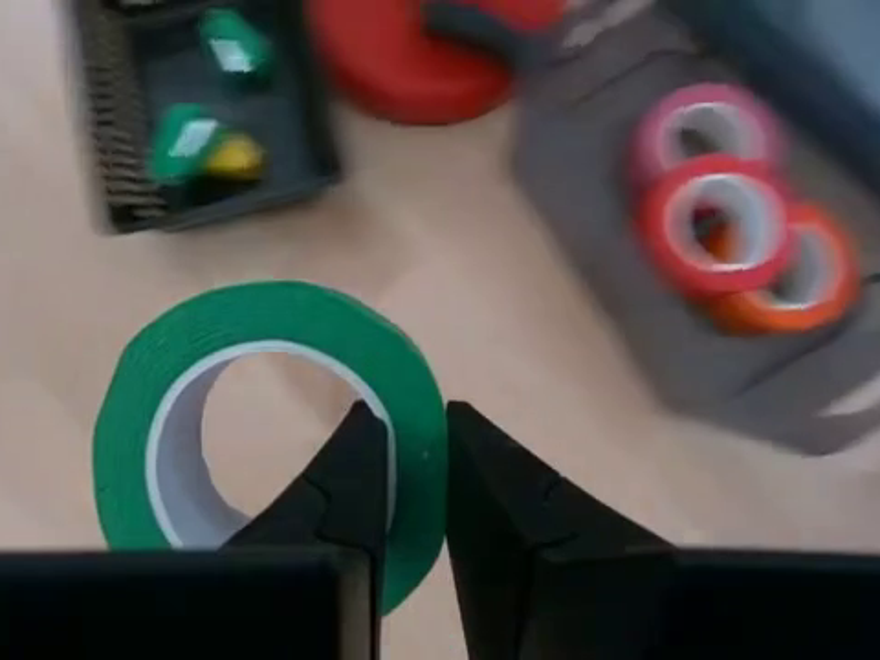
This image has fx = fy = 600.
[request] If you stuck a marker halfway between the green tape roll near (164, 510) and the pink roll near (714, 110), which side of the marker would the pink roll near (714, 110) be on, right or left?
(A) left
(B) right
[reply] B
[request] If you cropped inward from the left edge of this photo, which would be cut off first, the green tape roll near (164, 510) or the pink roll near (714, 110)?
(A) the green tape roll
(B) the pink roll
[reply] A
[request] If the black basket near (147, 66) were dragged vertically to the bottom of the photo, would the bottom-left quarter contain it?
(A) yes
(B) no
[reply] A
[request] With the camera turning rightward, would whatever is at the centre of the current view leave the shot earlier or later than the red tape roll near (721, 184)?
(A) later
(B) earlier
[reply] B
